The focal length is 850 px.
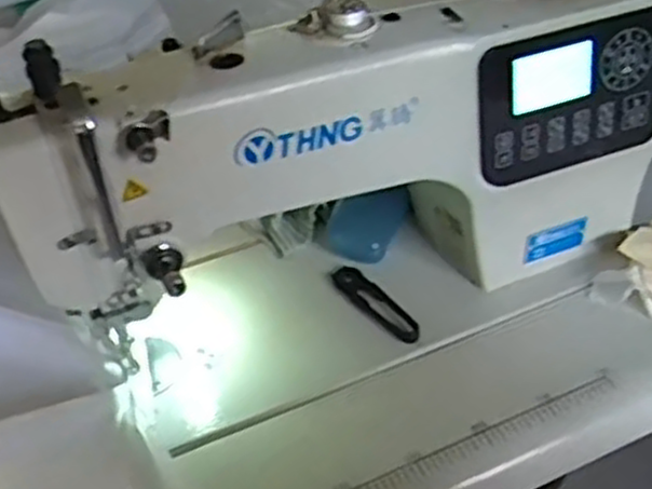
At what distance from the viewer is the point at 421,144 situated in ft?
1.840

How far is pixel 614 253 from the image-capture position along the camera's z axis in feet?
2.260

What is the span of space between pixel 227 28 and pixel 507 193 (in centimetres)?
22.9

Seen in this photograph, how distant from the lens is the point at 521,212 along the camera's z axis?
2.060ft

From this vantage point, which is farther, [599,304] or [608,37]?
[599,304]

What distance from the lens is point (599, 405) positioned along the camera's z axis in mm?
594

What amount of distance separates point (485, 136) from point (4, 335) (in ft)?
1.223

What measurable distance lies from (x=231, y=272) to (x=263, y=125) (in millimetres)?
240

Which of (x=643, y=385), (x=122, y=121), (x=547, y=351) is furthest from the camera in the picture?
(x=547, y=351)

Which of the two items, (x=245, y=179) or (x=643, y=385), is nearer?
(x=245, y=179)

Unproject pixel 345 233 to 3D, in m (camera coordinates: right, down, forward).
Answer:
(0.017, -0.009, 0.702)

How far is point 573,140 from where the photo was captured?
23.61 inches

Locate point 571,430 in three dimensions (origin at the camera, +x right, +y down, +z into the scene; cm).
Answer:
(16.9, 12.7, 58.5)

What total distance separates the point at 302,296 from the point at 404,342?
0.104 metres

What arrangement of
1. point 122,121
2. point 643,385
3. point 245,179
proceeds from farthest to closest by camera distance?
point 643,385, point 245,179, point 122,121

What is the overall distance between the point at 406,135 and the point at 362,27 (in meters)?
0.076

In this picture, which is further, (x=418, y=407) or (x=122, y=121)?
(x=418, y=407)

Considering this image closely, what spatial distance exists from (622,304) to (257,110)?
0.328 m

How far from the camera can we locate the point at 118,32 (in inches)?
81.20

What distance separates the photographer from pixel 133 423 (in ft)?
1.893

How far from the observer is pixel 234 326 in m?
0.705

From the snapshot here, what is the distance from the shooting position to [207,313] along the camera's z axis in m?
0.719

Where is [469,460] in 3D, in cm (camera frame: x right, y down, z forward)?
(9.5, 14.3, 56.9)
